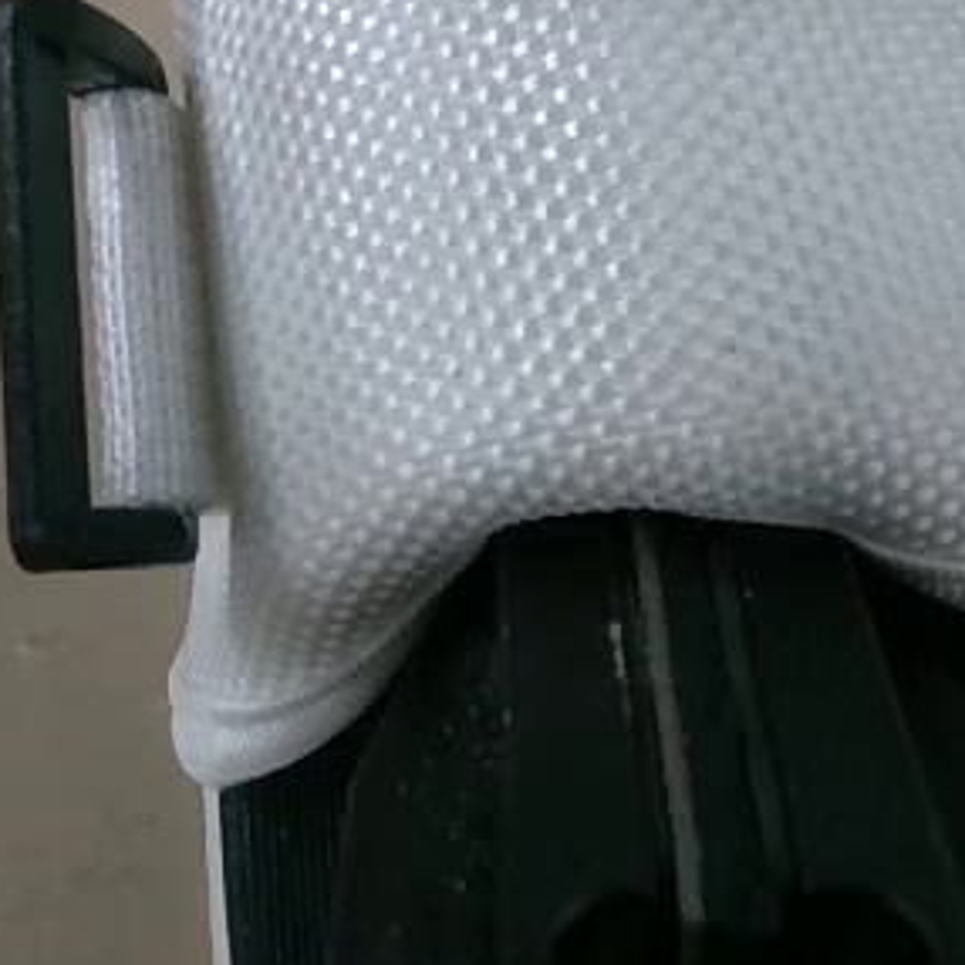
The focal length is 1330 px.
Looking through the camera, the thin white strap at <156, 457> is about 7.2 centimeters away.
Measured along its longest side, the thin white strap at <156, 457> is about 2.4 centimeters.
